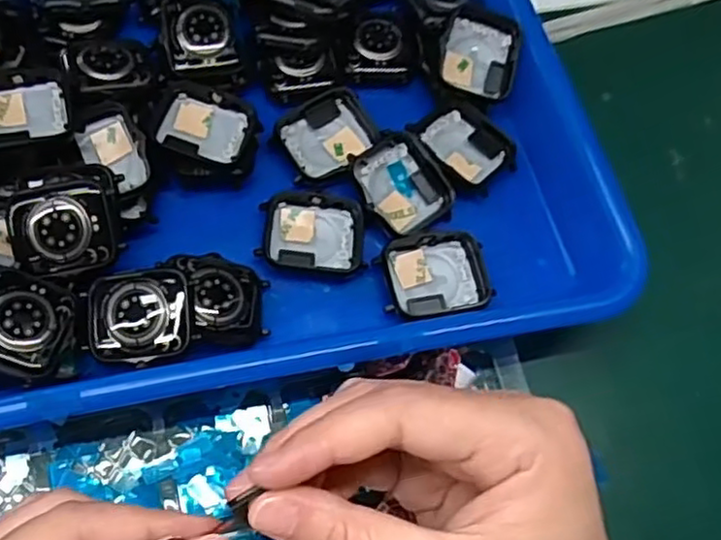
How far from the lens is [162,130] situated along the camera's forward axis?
0.983 ft

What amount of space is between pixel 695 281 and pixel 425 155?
5.86 inches

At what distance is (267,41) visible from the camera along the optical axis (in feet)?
1.091

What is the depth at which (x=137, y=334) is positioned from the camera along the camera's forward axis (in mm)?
248

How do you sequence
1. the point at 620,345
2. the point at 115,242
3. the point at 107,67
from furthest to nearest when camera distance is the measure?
1. the point at 620,345
2. the point at 107,67
3. the point at 115,242

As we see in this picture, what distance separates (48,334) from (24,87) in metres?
0.114

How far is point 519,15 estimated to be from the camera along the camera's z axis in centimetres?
36.5

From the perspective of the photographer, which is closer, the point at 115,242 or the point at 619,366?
the point at 115,242

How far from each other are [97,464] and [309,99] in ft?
0.619

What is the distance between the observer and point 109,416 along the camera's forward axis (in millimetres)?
261

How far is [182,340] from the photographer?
0.250m

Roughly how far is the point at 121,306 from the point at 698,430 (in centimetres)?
25.8

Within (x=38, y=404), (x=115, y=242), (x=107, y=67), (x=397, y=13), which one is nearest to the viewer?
(x=38, y=404)

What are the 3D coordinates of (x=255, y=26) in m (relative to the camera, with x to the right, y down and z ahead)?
(-0.052, -0.114, 0.338)

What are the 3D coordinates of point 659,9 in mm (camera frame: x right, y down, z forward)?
(158, -140, 435)

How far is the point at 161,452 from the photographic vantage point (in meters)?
0.262

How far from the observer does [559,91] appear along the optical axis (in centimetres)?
34.6

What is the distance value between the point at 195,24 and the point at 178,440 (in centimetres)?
18.8

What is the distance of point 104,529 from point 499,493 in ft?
0.347

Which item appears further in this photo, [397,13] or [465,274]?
[397,13]

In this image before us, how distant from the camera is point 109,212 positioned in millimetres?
261

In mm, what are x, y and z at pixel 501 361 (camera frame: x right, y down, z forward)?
(58, 40, 308)
